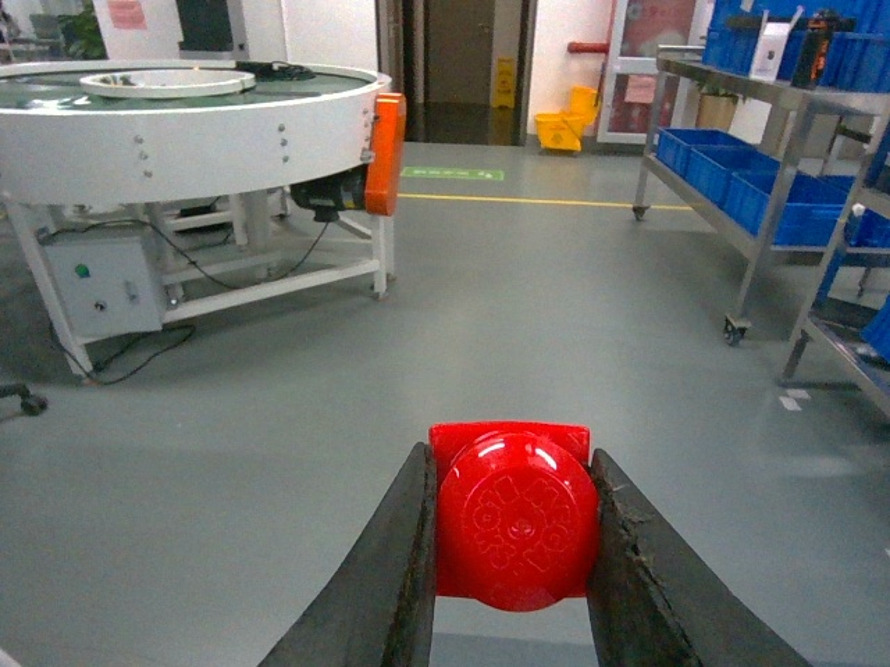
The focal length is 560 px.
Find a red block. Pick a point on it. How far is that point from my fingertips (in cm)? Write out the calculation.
Where the fingertips would meet: pixel (502, 474), depth ~ 10.1 cm
Red block: pixel (516, 521), depth ~ 8.3 cm
Forward = object depth - fingertip depth = 8.3 - 10.1 = -1.8 cm
Right of the fingertips ~ 0.1 cm
Down from the fingertips ~ 0.3 cm
Straight-line distance = sqrt(forward**2 + right**2 + down**2) = sqrt((-1.8)**2 + 0.1**2 + 0.3**2) = 1.8 cm
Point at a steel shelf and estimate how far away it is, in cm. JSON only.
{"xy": [722, 210], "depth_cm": 236.4}
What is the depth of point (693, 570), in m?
0.069
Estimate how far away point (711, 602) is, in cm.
6.6
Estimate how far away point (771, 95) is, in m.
1.948
